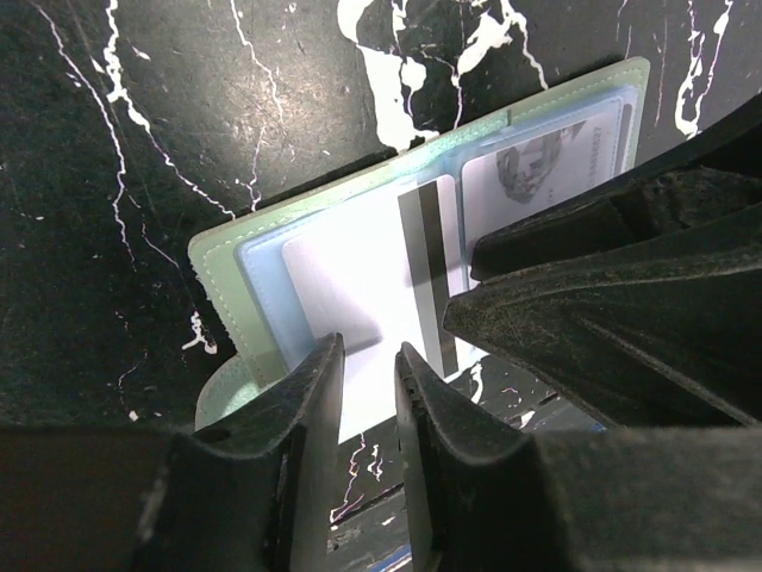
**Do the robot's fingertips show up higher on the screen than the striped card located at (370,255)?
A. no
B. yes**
A. no

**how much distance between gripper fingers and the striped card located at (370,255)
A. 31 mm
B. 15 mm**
A. 31 mm

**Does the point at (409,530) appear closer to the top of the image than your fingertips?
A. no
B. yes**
A. no

